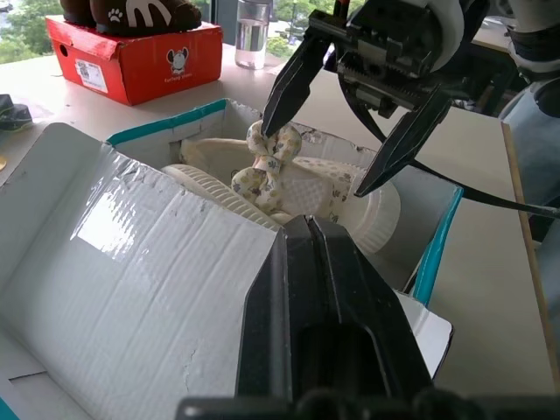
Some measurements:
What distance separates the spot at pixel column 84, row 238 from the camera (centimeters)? 19.1 cm.
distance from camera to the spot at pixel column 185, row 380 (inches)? 6.0 in.
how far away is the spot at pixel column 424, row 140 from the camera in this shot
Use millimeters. 167 mm.
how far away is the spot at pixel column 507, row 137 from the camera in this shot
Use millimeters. 577 mm.
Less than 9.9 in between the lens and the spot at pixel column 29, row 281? Yep.
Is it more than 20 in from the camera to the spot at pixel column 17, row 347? Nope.
